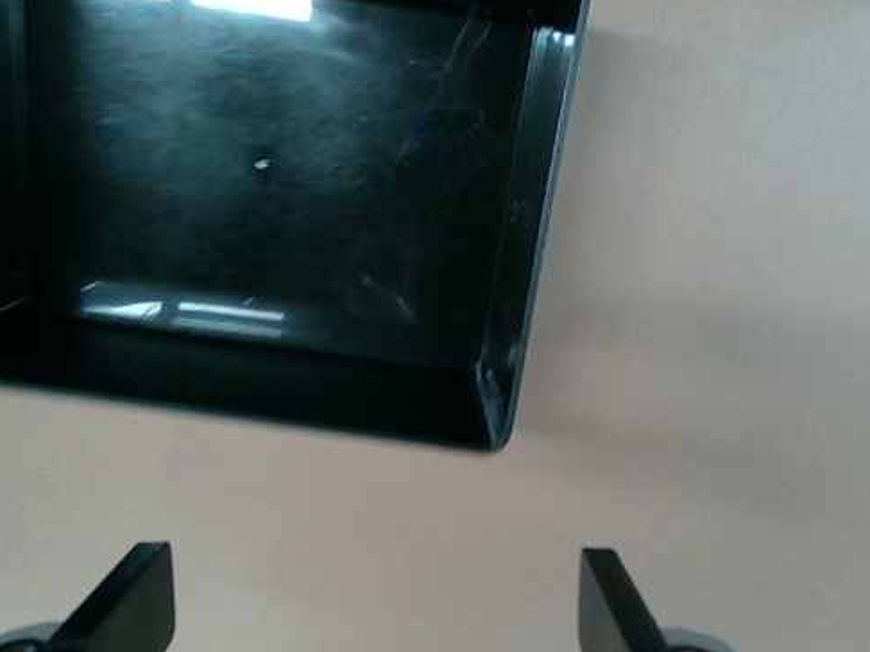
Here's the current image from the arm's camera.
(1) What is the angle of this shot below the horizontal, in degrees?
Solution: around 74°
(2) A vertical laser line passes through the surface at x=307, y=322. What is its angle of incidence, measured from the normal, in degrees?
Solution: around 1°
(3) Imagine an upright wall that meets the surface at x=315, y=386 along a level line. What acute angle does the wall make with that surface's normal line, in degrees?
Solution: around 86°
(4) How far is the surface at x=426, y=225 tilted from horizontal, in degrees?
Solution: around 0°
